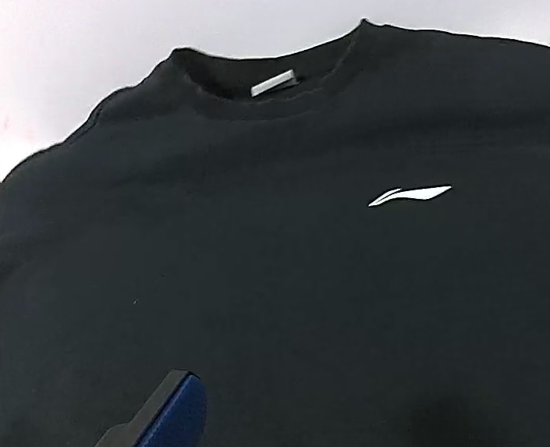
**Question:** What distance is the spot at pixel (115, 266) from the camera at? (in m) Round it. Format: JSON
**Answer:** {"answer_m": 0.31}

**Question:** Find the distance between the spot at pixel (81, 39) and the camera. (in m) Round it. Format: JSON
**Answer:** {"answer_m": 0.41}

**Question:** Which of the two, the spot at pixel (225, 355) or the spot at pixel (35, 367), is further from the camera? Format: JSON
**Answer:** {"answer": "spot at pixel (35, 367)"}

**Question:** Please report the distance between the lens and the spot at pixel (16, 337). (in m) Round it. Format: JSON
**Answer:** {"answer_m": 0.29}

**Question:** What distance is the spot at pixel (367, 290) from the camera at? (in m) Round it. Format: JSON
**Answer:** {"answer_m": 0.21}

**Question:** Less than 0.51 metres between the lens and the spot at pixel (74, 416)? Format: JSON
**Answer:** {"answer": true}

